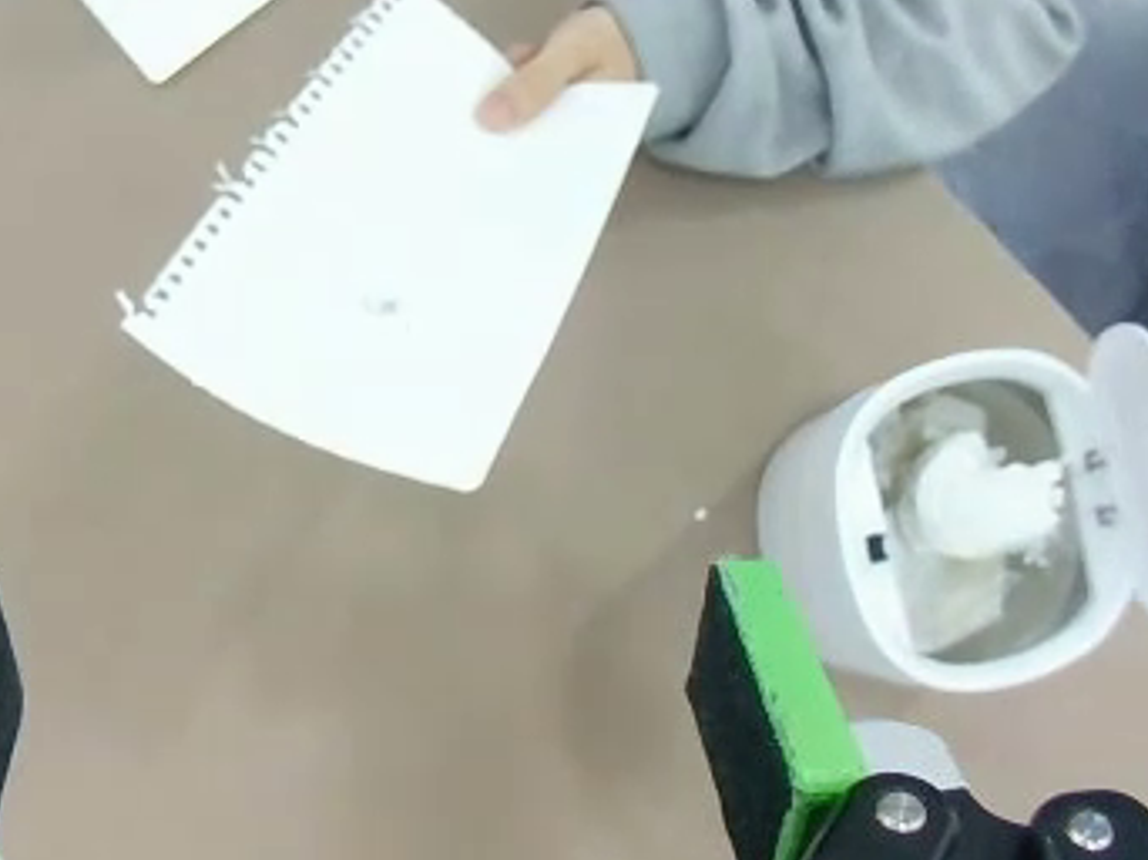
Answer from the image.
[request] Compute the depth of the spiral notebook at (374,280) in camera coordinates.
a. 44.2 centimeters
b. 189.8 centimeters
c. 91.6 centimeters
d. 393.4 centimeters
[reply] a. 44.2 centimeters
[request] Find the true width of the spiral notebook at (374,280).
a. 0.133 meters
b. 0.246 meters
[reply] a. 0.133 meters
